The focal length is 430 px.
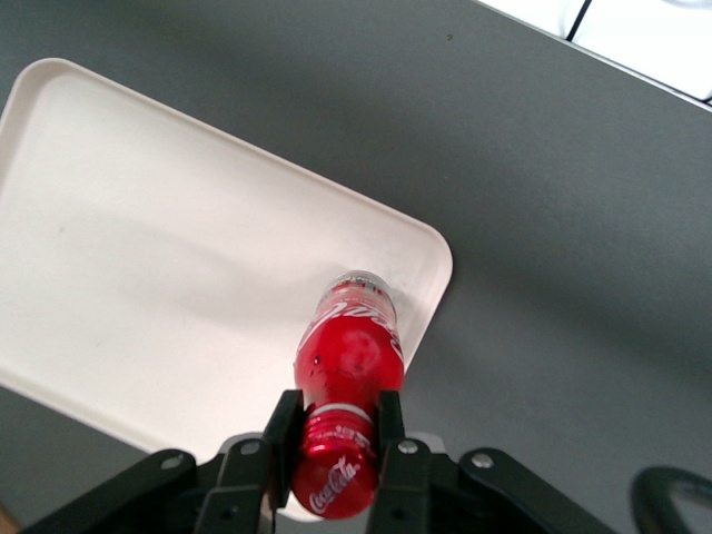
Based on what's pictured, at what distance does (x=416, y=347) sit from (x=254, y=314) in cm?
13.8

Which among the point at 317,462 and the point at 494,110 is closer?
the point at 317,462

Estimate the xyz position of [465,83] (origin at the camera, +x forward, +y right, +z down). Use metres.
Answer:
(0.342, 0.083, -0.147)

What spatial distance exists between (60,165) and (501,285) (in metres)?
0.378

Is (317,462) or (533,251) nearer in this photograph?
(317,462)

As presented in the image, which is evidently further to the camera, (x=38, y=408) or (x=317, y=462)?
(x=38, y=408)

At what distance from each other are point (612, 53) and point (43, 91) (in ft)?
1.518

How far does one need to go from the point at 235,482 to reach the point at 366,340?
0.088m

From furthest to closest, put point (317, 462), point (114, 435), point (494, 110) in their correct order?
1. point (114, 435)
2. point (494, 110)
3. point (317, 462)

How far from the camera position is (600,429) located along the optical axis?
0.359 meters

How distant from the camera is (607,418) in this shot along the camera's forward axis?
358mm

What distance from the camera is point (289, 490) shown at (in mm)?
131

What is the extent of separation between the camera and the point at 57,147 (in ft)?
1.151

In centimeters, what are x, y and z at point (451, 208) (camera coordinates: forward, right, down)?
(34.9, 7.3, -4.8)

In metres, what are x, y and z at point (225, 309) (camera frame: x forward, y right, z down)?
(0.357, -0.113, 0.035)

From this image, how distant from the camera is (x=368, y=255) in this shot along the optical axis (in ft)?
1.154

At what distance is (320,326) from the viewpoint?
19.1 cm

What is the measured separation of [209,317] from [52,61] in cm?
24.3

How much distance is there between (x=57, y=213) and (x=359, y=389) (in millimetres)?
337

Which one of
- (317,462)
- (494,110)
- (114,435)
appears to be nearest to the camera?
(317,462)

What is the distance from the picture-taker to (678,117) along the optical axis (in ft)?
1.119

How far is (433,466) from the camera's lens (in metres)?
0.103

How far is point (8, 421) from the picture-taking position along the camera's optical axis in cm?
36.8
